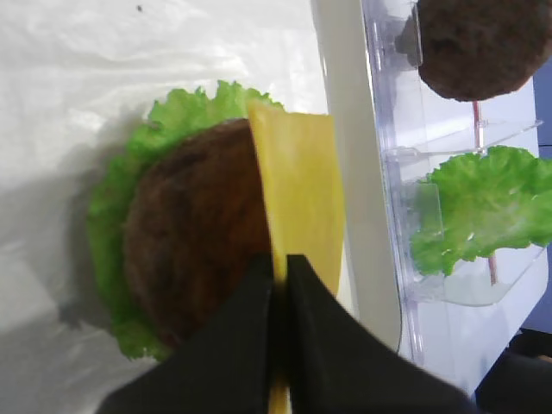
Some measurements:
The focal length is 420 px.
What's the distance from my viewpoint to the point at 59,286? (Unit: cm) 14.6 centimetres from the camera.
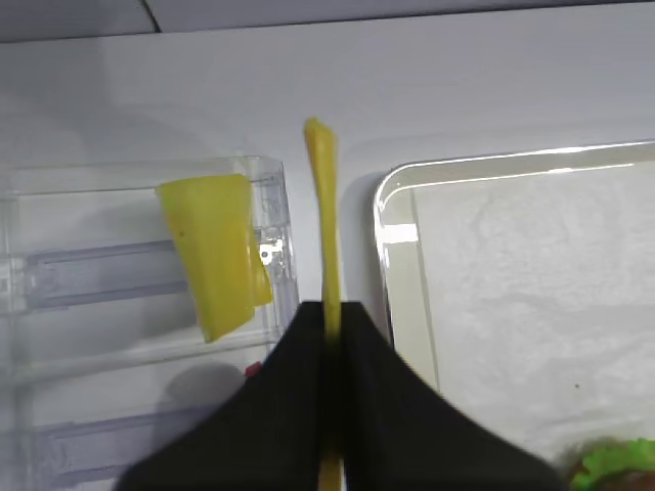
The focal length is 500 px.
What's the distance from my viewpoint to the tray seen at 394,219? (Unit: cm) 34.1 centimetres from the camera.
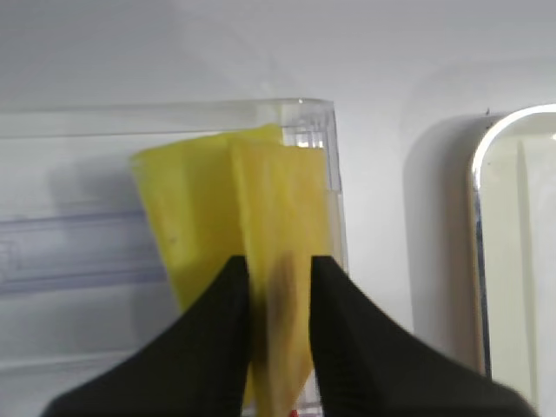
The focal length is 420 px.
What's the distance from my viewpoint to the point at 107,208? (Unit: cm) 20.2 centimetres from the camera.
